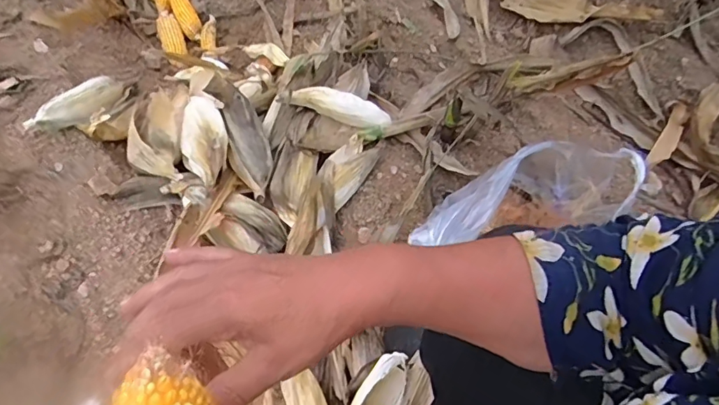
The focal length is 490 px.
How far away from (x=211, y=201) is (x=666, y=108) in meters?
0.964

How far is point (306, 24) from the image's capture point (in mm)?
1127

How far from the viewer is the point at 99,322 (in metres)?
0.771

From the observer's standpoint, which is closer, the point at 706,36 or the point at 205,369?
the point at 205,369

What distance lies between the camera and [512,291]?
0.308m

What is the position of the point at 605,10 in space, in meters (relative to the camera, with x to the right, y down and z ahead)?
(0.559, -0.435, 1.121)

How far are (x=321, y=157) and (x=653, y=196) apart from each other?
63.3 cm

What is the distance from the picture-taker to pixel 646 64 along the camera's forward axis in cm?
111.0

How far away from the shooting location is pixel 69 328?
0.766m

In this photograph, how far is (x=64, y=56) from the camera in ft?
3.565

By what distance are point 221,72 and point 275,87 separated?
0.507 ft

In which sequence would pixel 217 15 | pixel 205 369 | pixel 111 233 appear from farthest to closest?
1. pixel 217 15
2. pixel 111 233
3. pixel 205 369

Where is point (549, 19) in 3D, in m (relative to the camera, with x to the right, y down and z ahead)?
(0.472, -0.456, 1.229)

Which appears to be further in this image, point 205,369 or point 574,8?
point 574,8

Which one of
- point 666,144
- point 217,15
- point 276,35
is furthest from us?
point 217,15

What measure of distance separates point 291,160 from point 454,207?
33.1 centimetres

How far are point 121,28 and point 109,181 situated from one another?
55.0cm

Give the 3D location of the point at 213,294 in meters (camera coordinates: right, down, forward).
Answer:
(-0.083, 0.052, 0.279)

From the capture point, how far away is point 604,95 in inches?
43.67

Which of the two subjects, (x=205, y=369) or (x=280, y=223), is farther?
(x=280, y=223)

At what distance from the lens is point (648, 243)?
0.302 m

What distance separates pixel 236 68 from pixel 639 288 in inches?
42.01

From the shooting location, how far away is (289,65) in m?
1.019
